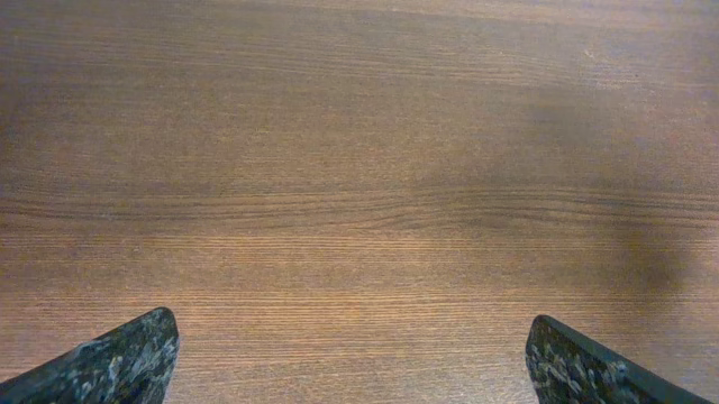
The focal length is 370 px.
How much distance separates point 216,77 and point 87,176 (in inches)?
5.71

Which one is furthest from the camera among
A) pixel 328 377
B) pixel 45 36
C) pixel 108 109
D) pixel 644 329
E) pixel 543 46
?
pixel 543 46

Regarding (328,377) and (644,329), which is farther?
(644,329)

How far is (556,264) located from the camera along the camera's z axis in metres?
0.31

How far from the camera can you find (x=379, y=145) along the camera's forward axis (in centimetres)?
34.5

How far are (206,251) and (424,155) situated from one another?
0.21 m

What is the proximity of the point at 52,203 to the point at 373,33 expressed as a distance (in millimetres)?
347

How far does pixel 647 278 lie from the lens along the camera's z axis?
316mm

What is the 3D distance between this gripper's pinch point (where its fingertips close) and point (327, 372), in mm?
184

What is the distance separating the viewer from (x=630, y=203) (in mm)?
349

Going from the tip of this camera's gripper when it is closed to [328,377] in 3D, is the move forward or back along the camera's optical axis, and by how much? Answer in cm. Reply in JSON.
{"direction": "forward", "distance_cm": 15.9}

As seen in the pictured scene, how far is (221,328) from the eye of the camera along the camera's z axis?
260mm

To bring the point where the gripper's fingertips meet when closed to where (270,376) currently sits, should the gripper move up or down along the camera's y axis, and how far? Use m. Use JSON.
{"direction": "down", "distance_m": 0.087}

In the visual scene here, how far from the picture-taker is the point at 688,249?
0.33 m

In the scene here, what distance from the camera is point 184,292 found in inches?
10.55

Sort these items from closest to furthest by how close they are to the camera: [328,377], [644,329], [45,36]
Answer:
[328,377] < [644,329] < [45,36]

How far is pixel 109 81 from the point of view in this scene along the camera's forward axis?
343 millimetres

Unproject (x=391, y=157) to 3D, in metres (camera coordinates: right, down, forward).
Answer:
(0.029, -0.042, 0.340)

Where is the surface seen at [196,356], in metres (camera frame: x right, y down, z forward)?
(-0.114, 0.106, 0.251)

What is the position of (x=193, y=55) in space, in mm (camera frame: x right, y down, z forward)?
(-169, -150, 368)

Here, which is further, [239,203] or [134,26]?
[134,26]

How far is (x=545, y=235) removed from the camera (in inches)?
12.71

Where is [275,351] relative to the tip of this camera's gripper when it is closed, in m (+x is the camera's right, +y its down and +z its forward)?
(-0.059, 0.072, 0.163)

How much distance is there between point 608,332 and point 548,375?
26.4cm

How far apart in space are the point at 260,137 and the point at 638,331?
14.23 inches

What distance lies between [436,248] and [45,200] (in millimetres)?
316

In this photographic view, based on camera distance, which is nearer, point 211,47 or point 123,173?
point 123,173
